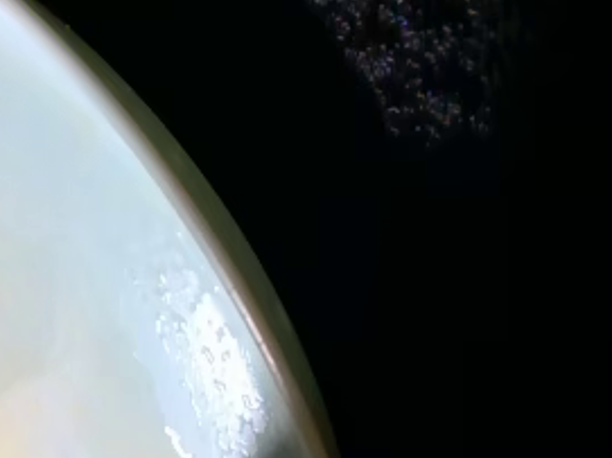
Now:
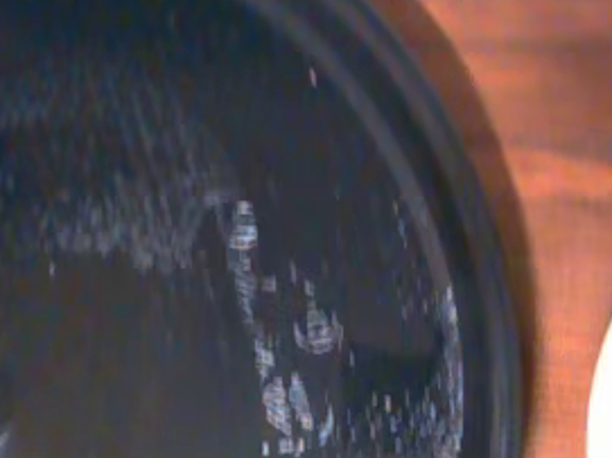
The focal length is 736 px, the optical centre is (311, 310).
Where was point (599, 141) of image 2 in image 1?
out of view
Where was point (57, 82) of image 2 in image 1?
out of view
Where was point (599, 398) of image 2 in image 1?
out of view
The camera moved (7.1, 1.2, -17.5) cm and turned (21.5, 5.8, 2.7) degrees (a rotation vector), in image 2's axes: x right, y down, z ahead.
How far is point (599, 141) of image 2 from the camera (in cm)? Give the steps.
Match in image 1: out of view, so can't triangulate
Estimated depth ≈ 22.5 cm
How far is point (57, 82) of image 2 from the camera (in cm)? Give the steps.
Match in image 1: out of view, so can't triangulate
Estimated depth ≈ 25.0 cm
